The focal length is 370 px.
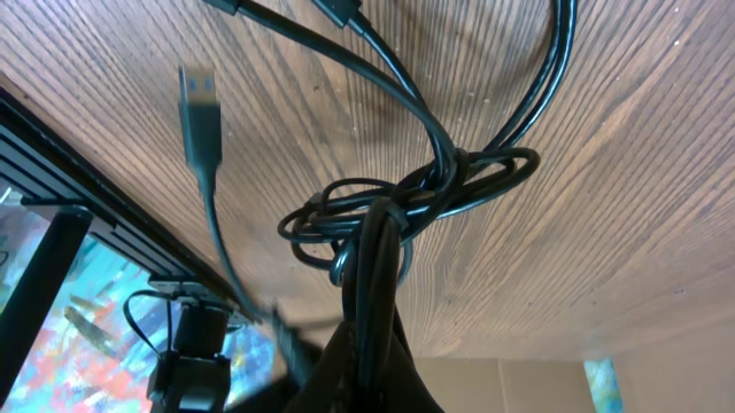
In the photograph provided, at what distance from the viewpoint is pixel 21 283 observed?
0.871ft

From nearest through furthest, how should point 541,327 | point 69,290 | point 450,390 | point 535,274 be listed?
point 535,274, point 541,327, point 450,390, point 69,290

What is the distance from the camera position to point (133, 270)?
1.176 m

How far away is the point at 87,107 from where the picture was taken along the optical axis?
0.750ft

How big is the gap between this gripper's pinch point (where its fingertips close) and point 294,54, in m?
0.151

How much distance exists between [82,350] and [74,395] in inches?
4.55

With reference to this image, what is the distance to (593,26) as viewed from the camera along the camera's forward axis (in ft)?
0.555

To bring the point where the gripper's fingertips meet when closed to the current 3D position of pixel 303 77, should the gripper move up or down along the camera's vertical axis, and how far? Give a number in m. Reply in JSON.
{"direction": "up", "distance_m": 0.104}

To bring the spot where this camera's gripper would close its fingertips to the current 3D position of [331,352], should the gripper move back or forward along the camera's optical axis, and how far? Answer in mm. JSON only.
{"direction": "back", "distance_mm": 22}

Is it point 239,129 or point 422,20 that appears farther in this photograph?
point 239,129

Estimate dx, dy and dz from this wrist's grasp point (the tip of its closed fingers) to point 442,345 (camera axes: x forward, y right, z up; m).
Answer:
(0.731, 0.165, -0.275)

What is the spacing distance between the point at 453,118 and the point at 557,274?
0.991 feet

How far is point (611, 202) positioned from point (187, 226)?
1.243 feet

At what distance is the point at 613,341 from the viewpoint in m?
0.718

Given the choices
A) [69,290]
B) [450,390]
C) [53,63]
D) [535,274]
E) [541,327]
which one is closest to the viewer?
[53,63]

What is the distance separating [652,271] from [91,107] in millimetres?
539

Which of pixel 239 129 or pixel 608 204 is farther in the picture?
pixel 608 204

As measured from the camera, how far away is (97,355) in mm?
1040

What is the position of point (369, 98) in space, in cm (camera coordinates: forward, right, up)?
(21.3, 0.0, 6.2)

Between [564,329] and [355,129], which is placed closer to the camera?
[355,129]

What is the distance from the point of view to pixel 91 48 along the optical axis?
191 mm

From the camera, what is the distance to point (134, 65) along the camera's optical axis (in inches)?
7.86

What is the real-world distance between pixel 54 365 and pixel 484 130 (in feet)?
4.324

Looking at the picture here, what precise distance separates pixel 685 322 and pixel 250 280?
0.669 m

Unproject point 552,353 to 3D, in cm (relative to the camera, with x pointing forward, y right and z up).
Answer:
(86.5, 43.0, -34.3)

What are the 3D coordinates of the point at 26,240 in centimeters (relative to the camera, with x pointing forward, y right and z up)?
(121.7, -112.6, -11.0)

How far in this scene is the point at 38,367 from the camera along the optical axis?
3.336ft
